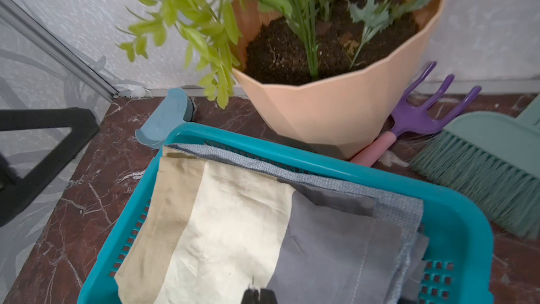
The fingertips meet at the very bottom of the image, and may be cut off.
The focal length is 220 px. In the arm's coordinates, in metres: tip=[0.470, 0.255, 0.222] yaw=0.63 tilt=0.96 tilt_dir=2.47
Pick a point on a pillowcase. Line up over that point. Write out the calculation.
Pillowcase: pixel (232, 230)
Where the gripper would land: (306, 292)
Error right in the image ~ -0.073 m
Error up in the image ~ 0.054 m
Image right, in the arm's axes = (cos(yaw), sin(yaw)) = (cos(0.63), sin(0.63)) = (0.808, 0.589)
Image up, in the arm's axes = (-sin(yaw), cos(yaw)) = (-0.589, 0.808)
Move = error right * image right + error up * image up = -0.073 * (0.808, 0.589) + 0.054 * (-0.589, 0.808) = (-0.091, 0.001) m
Goal = tip + move = (0.470, 0.255) + (-0.091, 0.001) = (0.379, 0.256) m
Distance to move = sqrt((-0.091)**2 + 0.001**2) = 0.091 m
Already lined up (within 0.02 m)? 0.091 >= 0.02, so no
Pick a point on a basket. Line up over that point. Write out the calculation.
Basket: pixel (471, 234)
Where the gripper would land: (306, 292)
Error right in the image ~ 0.128 m
Error up in the image ~ 0.039 m
Image right, in the arm's axes = (cos(yaw), sin(yaw)) = (cos(0.63), sin(0.63)) = (0.808, 0.589)
Image up, in the arm's axes = (-sin(yaw), cos(yaw)) = (-0.589, 0.808)
Move = error right * image right + error up * image up = 0.128 * (0.808, 0.589) + 0.039 * (-0.589, 0.808) = (0.080, 0.107) m
Goal = tip + move = (0.470, 0.255) + (0.080, 0.107) = (0.550, 0.362) m
Distance to move = sqrt(0.080**2 + 0.107**2) = 0.134 m
Already lined up (within 0.02 m)? 0.134 >= 0.02, so no
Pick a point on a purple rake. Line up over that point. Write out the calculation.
Purple rake: pixel (424, 113)
Where the gripper would land: (306, 292)
Error right in the image ~ 0.167 m
Error up in the image ~ 0.210 m
Image right, in the arm's axes = (cos(yaw), sin(yaw)) = (cos(0.63), sin(0.63)) = (0.808, 0.589)
Image up, in the arm's axes = (-sin(yaw), cos(yaw)) = (-0.589, 0.808)
Move = error right * image right + error up * image up = 0.167 * (0.808, 0.589) + 0.210 * (-0.589, 0.808) = (0.011, 0.268) m
Goal = tip + move = (0.470, 0.255) + (0.011, 0.268) = (0.481, 0.523) m
Distance to move = sqrt(0.011**2 + 0.268**2) = 0.268 m
Already lined up (within 0.02 m)? 0.268 >= 0.02, so no
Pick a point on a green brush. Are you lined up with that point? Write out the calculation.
Green brush: pixel (508, 167)
Where the gripper would land: (306, 292)
Error right in the image ~ 0.226 m
Error up in the image ~ 0.122 m
Image right, in the arm's axes = (cos(yaw), sin(yaw)) = (cos(0.63), sin(0.63)) = (0.808, 0.589)
Image up, in the arm's axes = (-sin(yaw), cos(yaw)) = (-0.589, 0.808)
Move = error right * image right + error up * image up = 0.226 * (0.808, 0.589) + 0.122 * (-0.589, 0.808) = (0.111, 0.232) m
Goal = tip + move = (0.470, 0.255) + (0.111, 0.232) = (0.581, 0.487) m
Distance to move = sqrt(0.111**2 + 0.232**2) = 0.257 m
Lined up (within 0.02 m)? 0.257 >= 0.02, so no
